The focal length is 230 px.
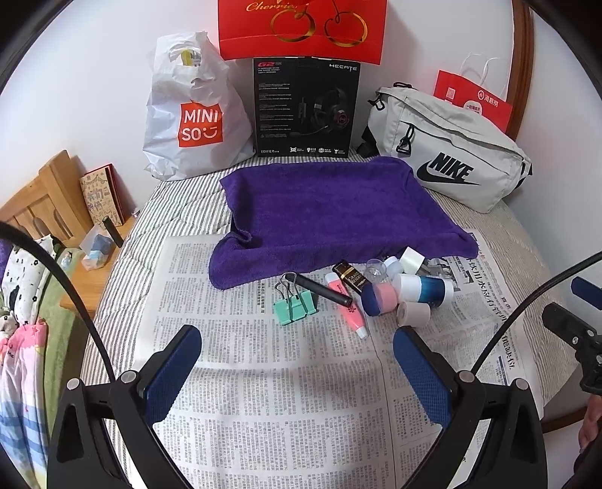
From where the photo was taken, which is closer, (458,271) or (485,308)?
(485,308)

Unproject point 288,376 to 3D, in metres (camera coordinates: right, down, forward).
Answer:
(-0.008, 0.110, 0.202)

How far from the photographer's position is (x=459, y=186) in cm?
37.6

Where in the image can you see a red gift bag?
(301, 26)

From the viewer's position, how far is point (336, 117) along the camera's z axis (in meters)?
0.415

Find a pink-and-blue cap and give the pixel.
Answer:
[378,297]

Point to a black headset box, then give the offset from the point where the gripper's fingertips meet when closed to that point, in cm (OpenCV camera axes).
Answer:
[305,109], offset (1.6, -34.5, 26.7)

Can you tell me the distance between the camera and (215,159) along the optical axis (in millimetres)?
410

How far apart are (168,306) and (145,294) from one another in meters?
0.049

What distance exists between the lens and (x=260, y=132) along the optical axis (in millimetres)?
435

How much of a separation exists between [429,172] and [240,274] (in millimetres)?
412

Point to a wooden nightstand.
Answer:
[95, 274]

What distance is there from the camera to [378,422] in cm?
17.0

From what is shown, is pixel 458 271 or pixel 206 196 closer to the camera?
pixel 458 271

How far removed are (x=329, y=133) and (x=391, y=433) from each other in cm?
52.5

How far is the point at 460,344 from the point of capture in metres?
0.215

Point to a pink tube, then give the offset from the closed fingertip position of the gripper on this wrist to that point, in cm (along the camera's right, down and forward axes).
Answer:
(346, 312), offset (5.3, 2.0, 11.1)

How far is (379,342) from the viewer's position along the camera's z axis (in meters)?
0.226

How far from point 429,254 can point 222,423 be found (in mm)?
338

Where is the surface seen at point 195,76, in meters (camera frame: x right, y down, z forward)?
(-0.154, -0.281, 0.240)

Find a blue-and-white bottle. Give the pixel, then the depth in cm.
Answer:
(423,290), 23.3 cm

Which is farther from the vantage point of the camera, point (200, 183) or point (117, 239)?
point (117, 239)

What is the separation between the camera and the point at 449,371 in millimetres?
67
